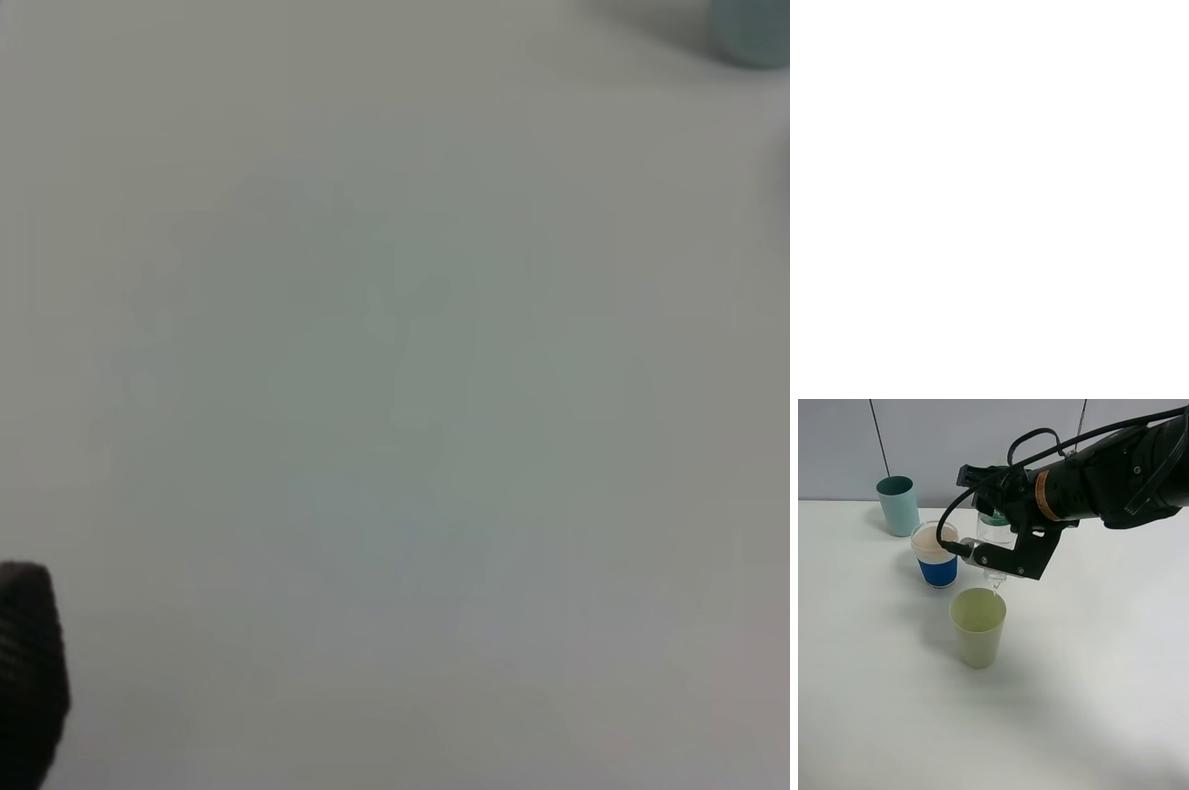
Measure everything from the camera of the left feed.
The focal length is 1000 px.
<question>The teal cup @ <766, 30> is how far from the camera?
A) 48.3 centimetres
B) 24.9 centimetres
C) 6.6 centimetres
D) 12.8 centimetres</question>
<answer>A) 48.3 centimetres</answer>
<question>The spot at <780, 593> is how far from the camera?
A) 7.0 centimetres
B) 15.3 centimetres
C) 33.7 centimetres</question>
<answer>C) 33.7 centimetres</answer>
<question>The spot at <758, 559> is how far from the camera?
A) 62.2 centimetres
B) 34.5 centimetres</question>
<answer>B) 34.5 centimetres</answer>
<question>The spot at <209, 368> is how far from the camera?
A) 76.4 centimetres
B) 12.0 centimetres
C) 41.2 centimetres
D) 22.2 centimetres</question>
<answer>C) 41.2 centimetres</answer>
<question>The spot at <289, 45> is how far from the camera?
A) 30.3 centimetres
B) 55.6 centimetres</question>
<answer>B) 55.6 centimetres</answer>
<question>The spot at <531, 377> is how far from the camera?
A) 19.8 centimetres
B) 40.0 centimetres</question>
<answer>B) 40.0 centimetres</answer>
